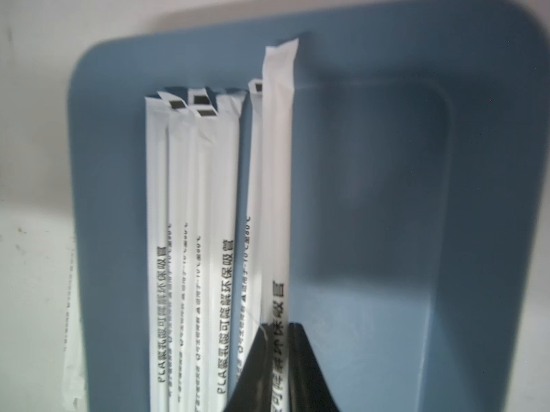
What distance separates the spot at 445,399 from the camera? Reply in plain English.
The range from the camera to the spot at 445,399 is 10.7 cm.
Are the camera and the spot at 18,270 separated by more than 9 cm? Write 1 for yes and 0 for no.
1
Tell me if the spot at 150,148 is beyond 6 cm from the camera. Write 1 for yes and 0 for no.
1
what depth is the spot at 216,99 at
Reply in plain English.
As far as I can tell, the spot at 216,99 is 12.2 cm from the camera.
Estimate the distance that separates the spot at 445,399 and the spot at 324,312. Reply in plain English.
distance from the spot at 445,399 to the spot at 324,312 is roughly 6.2 cm
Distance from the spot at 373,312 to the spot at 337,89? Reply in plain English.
From the spot at 337,89 to the spot at 373,312 it is 10.6 cm.
